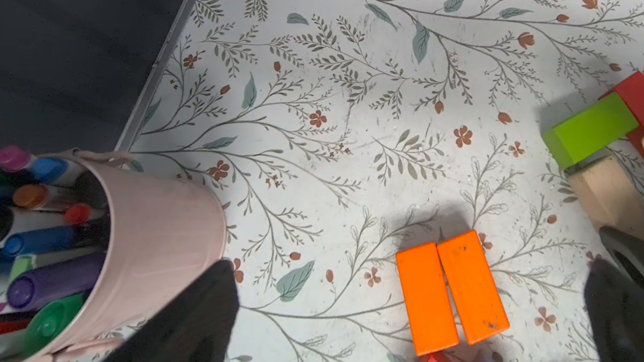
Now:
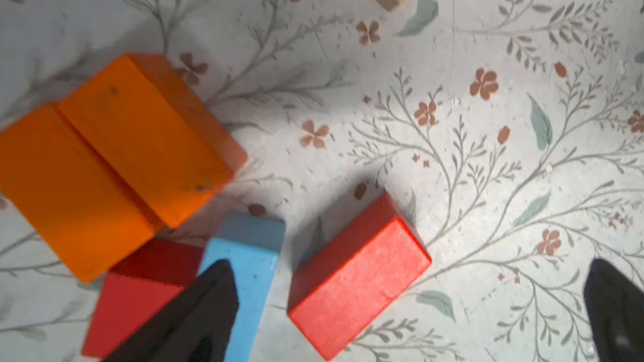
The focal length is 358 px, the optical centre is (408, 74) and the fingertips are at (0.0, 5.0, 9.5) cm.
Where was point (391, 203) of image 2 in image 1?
out of view
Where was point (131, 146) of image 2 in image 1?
[464, 283]
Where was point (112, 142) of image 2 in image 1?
[456, 277]
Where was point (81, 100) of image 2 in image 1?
[449, 247]
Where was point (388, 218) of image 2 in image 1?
out of view
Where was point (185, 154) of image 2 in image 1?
[488, 300]
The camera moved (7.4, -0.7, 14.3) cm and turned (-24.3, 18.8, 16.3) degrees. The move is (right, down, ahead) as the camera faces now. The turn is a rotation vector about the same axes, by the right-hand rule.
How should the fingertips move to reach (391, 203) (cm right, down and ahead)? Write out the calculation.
Same point in image 1: out of view, so can't triangulate
Depth by eye ≈ 17.1 cm
Right of the camera ≈ -0.8 cm
Down from the camera ≈ 5.8 cm
From the fingertips = (right, down, depth) − fingertips = (-0.8, 5.8, 17.1) − (0.0, 5.0, 9.5) = (-0.8, 0.8, 7.6) cm
Would the fingertips close on that exact spot? no
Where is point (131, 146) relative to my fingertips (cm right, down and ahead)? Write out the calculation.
Same point in image 1: (464, 283)
Lens distortion: small
With the camera's turn undone = (464, 283) rotated by (24.3, -18.8, -16.3) degrees = (375, 106)
Shift in x = 375 − 131 = 244 px
Pixels from centre = 375 − 408 = -33 px
Depth = (focal length × move right − pixels from centre × move ahead) ÷ shift = (358 × 7.4 − (-33) × 14.3) ÷ 244 = (2649.2 − (-471.9)) ÷ 244 = 3121.1 ÷ 244 = 12.8 cm
Right of the camera ≈ -9.9 cm
Down from the camera ≈ 2.4 cm
From the fingertips = (right, down, depth) − fingertips = (-9.9, 2.4, 12.8) − (0.0, 5.0, 9.5) = (-9.9, -2.6, 3.3) cm
Would the fingertips close on that exact spot? no
